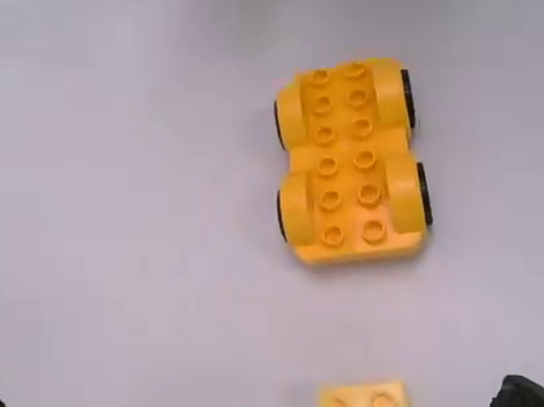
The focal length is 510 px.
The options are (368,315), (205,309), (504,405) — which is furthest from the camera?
(205,309)

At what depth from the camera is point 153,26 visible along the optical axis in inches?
12.87

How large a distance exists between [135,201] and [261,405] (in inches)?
5.03

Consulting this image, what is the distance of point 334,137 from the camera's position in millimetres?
226

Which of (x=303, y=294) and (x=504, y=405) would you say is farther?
(x=303, y=294)

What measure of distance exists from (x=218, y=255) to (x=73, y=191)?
10.6 cm

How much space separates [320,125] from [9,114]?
0.229 m

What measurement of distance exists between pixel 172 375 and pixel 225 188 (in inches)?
3.70

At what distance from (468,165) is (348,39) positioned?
9.6cm

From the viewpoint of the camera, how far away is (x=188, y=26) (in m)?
0.317

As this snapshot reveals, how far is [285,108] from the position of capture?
0.758 feet

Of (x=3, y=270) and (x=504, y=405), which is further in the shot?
(x=3, y=270)

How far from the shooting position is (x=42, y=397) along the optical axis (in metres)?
0.241

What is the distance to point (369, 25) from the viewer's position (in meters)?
0.274

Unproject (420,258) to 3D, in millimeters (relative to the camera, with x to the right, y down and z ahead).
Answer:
(62, 23, 216)

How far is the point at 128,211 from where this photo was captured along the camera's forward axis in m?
0.272

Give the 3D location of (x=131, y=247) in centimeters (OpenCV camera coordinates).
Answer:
(-7.4, 2.3, 26.2)

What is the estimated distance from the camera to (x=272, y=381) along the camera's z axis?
8.35 inches

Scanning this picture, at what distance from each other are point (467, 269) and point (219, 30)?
19.7 centimetres

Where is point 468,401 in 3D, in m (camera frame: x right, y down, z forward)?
(0.072, 0.073, 0.189)

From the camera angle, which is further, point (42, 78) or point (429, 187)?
point (42, 78)

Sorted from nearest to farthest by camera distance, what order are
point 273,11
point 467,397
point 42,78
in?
1. point 467,397
2. point 273,11
3. point 42,78

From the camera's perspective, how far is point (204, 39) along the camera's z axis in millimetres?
308
